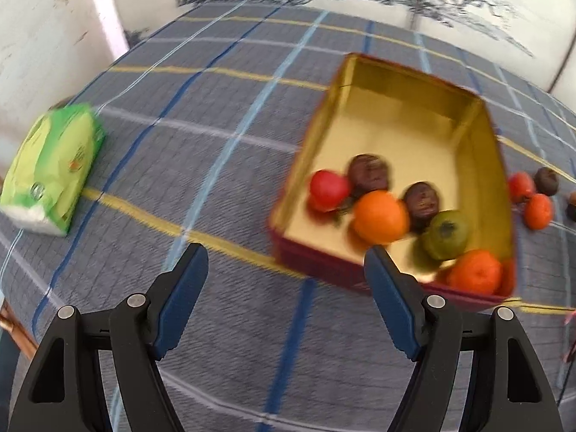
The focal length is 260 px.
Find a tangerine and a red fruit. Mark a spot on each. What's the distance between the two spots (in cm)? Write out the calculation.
Tangerine: pixel (380, 216), depth ≈ 16.9 cm
Red fruit: pixel (330, 187), depth ≈ 18.8 cm
Offset across the image ≈ 3.7 cm
Depth offset = 18.8 - 16.9 = 1.9 cm
Total distance = sqrt(offset across the image^2 + depth offset^2) = sqrt(3.7^2 + 1.9^2) = 4.2 cm
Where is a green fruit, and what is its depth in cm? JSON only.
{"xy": [444, 239], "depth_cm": 15.5}
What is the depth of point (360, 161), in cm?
20.7
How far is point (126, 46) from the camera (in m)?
0.801
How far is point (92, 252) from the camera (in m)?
0.174
